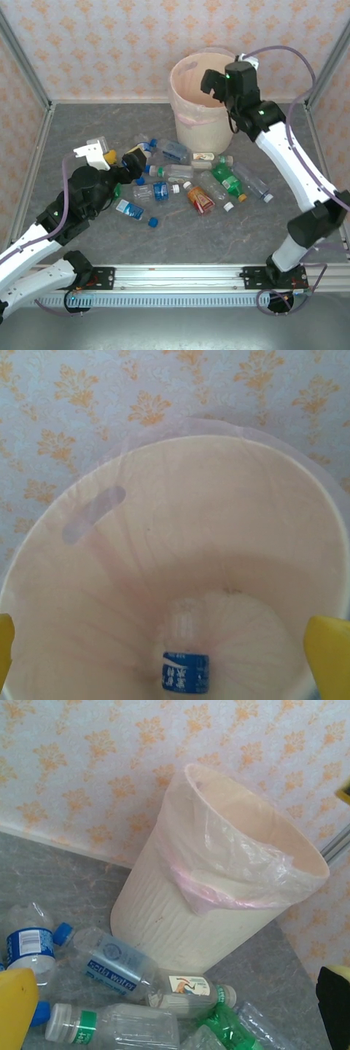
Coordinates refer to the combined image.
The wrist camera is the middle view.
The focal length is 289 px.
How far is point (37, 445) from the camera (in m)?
0.404
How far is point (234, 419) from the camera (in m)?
0.397
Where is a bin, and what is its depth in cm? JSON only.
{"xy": [141, 560], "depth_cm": 39.7}
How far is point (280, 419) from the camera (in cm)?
39.9
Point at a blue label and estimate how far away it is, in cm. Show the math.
Position in the image: (184, 660)
Endpoints: (162, 672), (208, 674)
Size in pixels = √((208 − 162)² + (674 − 672)²) = 46 px
Physical size ≈ 6.8 cm
Depth = focal length × physical size ÷ size in pixels = 289 × 6.8 ÷ 46 = 42.7 cm
